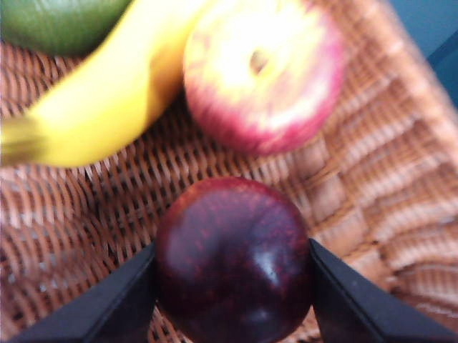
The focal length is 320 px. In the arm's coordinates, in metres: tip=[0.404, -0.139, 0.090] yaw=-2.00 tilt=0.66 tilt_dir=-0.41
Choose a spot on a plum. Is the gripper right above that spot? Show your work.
Plum: pixel (232, 261)
Going straight down, the gripper lands at: (237, 249)
Offset right in the picture ≈ -0.001 m
Offset up in the picture ≈ -0.005 m
Picture right, in the arm's axes = (cos(yaw), sin(yaw)) = (cos(-2.00), sin(-2.00)) = (-0.416, -0.909)
Picture up, in the arm's axes = (-sin(yaw), cos(yaw)) = (0.909, -0.416)
Move = offset right × picture right + offset up × picture up = -0.001 × (-0.416, -0.909) + (-0.005) × (0.909, -0.416) = (-0.004, 0.003) m
Goal = tip + move = (0.404, -0.139) + (-0.004, 0.003) = (0.400, -0.136) m
Distance to move = √((-0.004)² + 0.003²) = 0.005 m
Lined up (within 0.02 m)? 0.005 < 0.02, so yes
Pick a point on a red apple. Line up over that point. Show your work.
Red apple: pixel (261, 71)
Going straight down, the gripper lands at: (237, 249)
Offset right in the picture ≈ 0.010 m
Offset up in the picture ≈ 0.066 m
Picture right, in the arm's axes = (cos(yaw), sin(yaw)) = (cos(-2.00), sin(-2.00)) = (-0.416, -0.909)
Picture up, in the arm's axes = (-sin(yaw), cos(yaw)) = (0.909, -0.416)
Move = offset right × picture right + offset up × picture up = 0.010 × (-0.416, -0.909) + 0.066 × (0.909, -0.416) = (0.056, -0.037) m
Goal = tip + move = (0.404, -0.139) + (0.056, -0.037) = (0.460, -0.176) m
Distance to move = √(0.056² + (-0.037)²) = 0.067 m
Lined up before the move (within 0.02 m)? 0.067 ≥ 0.02, so no
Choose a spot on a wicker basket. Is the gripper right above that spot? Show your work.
Wicker basket: pixel (372, 179)
Going straight down, the gripper lands at: (237, 249)
Offset right in the picture ≈ 0.068 m
Offset up in the picture ≈ 0.037 m
Picture right, in the arm's axes = (cos(yaw), sin(yaw)) = (cos(-2.00), sin(-2.00)) = (-0.416, -0.909)
Picture up, in the arm's axes = (-sin(yaw), cos(yaw)) = (0.909, -0.416)
Move = offset right × picture right + offset up × picture up = 0.068 × (-0.416, -0.909) + 0.037 × (0.909, -0.416) = (0.005, -0.077) m
Goal = tip + move = (0.404, -0.139) + (0.005, -0.077) = (0.409, -0.216) m
Distance to move = √(0.005² + (-0.077)²) = 0.077 m
Lined up (within 0.02 m)? 0.077 ≥ 0.02, so no
